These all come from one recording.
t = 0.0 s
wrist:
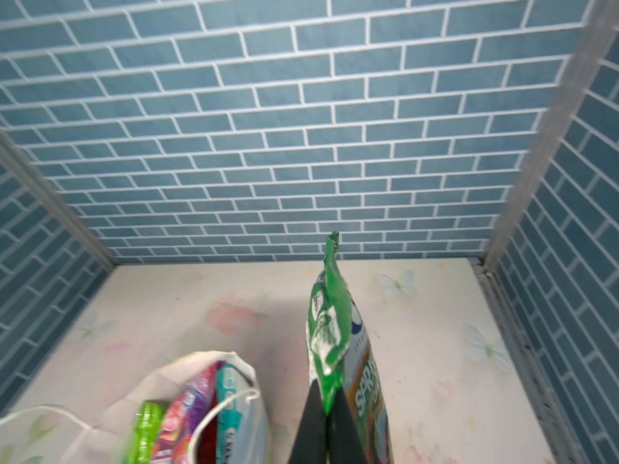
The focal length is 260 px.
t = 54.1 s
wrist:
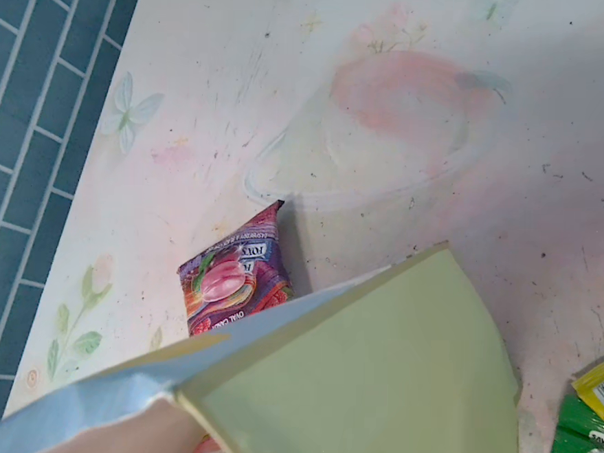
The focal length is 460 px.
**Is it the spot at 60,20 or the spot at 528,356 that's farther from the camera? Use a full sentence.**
Between the spot at 60,20 and the spot at 528,356, the greater distance from the camera belongs to the spot at 60,20.

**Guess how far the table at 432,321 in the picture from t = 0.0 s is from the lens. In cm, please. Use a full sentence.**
Seen from the camera, the table at 432,321 in the picture from t = 0.0 s lies at a depth of 61.8 cm.

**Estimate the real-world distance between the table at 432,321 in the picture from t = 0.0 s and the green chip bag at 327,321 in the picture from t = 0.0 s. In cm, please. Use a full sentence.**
Measured in 3D, the distance from the table at 432,321 in the picture from t = 0.0 s to the green chip bag at 327,321 in the picture from t = 0.0 s is 63.2 cm.

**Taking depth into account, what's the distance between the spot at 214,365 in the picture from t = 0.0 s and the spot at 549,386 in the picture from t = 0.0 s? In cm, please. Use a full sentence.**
The distance from the spot at 214,365 in the picture from t = 0.0 s to the spot at 549,386 in the picture from t = 0.0 s is 67.7 cm.

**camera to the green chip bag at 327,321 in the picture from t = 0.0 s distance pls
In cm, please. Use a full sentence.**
As far as I can tell, the green chip bag at 327,321 in the picture from t = 0.0 s is 8.8 cm from the camera.

